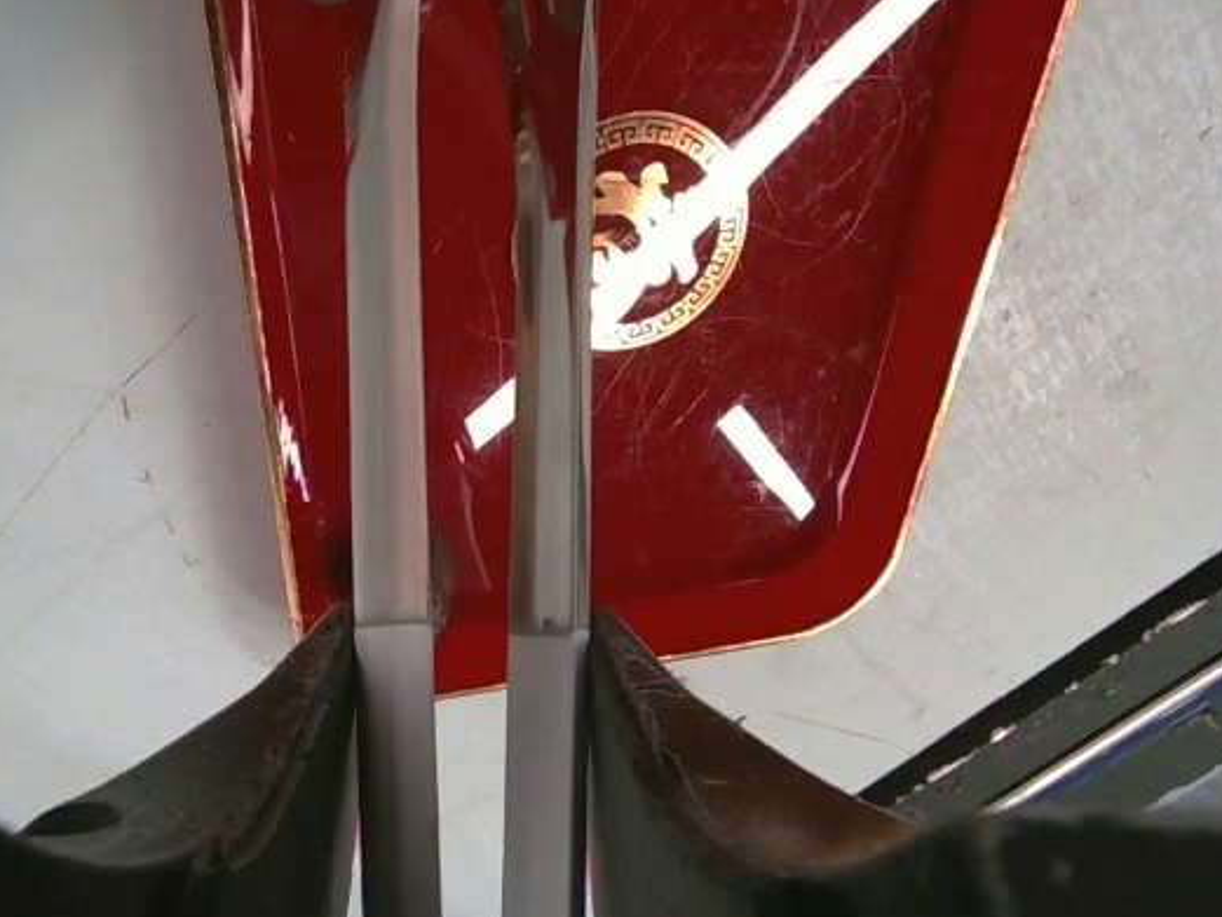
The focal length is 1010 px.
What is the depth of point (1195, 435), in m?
0.315
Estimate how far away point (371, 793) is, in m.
0.124
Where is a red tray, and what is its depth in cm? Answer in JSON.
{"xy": [777, 362], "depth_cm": 25.9}
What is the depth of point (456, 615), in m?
0.280
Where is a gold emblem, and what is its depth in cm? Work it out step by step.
Pixel: (660, 273)
Endpoints: (666, 336), (673, 115)
Apparent size = sqrt((673 - 666)^2 + (336 - 115)^2) = 221 px
True size: about 5.1 cm
Distance = focal length * true size / apparent size = 1010 * 5.1 / 221 = 23.3 cm
